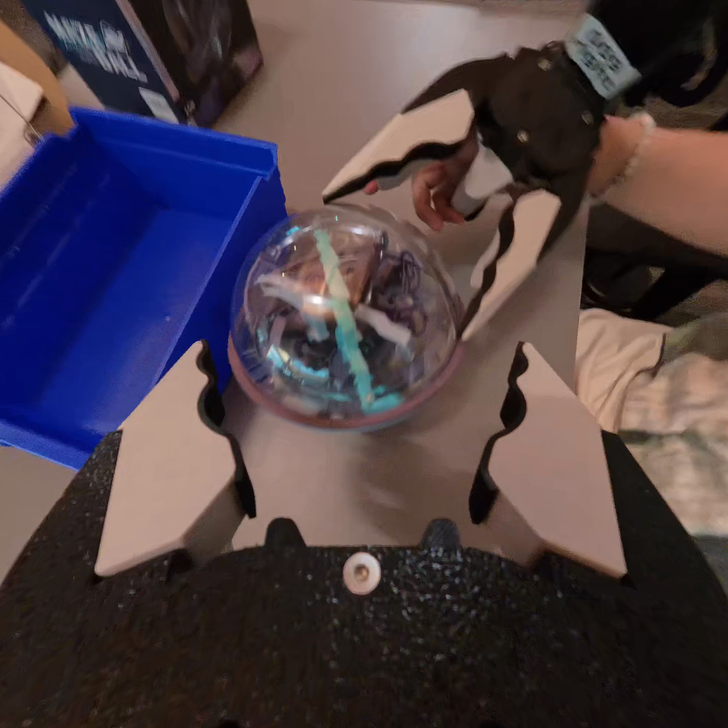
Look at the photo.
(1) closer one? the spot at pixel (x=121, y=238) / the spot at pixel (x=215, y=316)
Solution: spot at pixel (x=215, y=316)
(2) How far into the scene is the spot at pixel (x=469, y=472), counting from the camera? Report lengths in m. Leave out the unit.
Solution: 0.264
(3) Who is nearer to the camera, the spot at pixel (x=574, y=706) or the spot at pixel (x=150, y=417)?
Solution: spot at pixel (x=574, y=706)
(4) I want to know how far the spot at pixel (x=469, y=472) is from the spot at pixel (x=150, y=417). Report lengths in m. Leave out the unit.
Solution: 0.247
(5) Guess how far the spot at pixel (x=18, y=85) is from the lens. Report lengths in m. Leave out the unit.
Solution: 0.261
